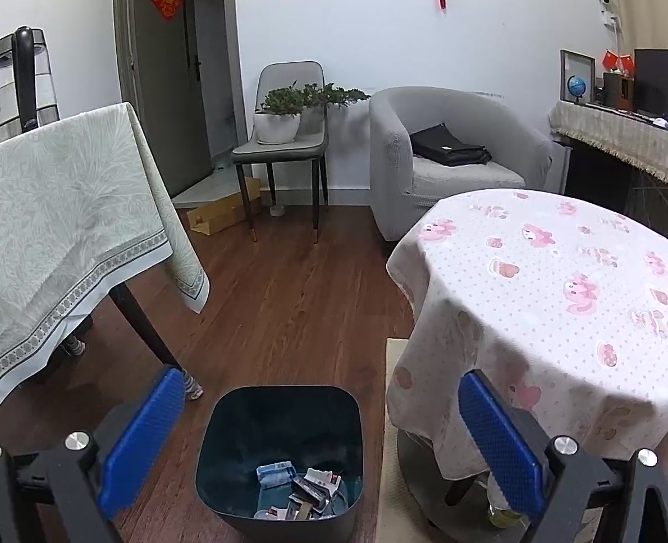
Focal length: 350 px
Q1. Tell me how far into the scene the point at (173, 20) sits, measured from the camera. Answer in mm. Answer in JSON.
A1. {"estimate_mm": 1916}

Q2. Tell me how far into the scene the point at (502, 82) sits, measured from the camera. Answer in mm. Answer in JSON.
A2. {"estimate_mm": 1468}

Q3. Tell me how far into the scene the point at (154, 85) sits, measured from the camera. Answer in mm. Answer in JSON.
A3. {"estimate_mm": 1944}

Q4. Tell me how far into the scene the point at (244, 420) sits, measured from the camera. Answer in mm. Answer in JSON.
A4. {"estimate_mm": 537}

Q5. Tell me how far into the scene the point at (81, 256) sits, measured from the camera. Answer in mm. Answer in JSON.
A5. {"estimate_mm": 410}

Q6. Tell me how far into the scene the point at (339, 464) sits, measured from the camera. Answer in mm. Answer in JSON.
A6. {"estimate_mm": 621}

